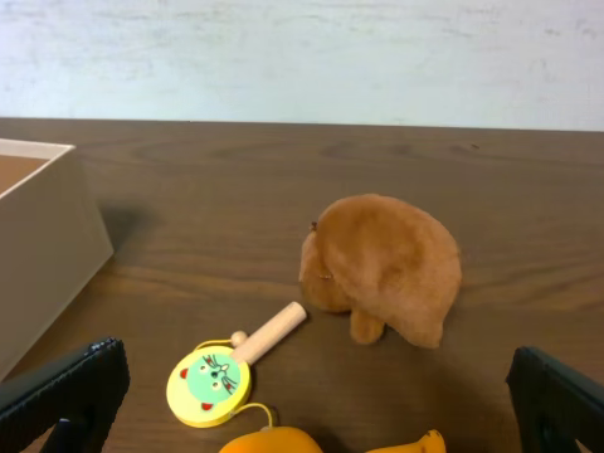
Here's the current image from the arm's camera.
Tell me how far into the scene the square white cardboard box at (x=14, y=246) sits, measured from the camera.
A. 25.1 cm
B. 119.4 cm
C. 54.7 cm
A

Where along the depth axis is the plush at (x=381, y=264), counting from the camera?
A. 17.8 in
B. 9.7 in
B

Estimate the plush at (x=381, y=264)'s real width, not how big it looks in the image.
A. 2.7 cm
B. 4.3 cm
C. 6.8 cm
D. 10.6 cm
D

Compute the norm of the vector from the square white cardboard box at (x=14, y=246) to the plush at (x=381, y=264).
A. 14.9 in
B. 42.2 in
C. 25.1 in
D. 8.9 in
D

